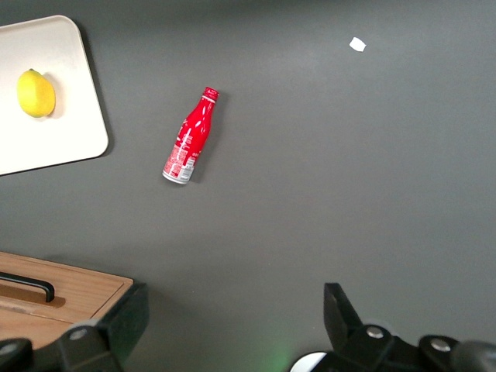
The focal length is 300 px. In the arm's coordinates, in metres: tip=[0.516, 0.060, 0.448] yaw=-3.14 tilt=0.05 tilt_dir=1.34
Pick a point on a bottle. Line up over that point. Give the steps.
Bottle: pixel (195, 129)
Where the gripper would land: (250, 172)
Error right in the picture ≈ -0.097 m
Error up in the picture ≈ 0.087 m
Picture right, in the arm's axes = (cos(yaw), sin(yaw)) = (cos(-3.14), sin(-3.14)) = (-1.000, -0.002)
Picture up, in the arm's axes = (-sin(yaw), cos(yaw)) = (0.002, -1.000)
Move = error right * picture right + error up * picture up = -0.097 * (-1.000, -0.002) + 0.087 * (0.002, -1.000) = (0.097, -0.087) m
New position = tip + move = (0.516, 0.060) + (0.097, -0.087) = (0.613, -0.027) m
Length of the move = sqrt(0.097^2 + (-0.087)^2) = 0.130 m
Already lined up (within 0.02 m)? 0.130 >= 0.02, so no
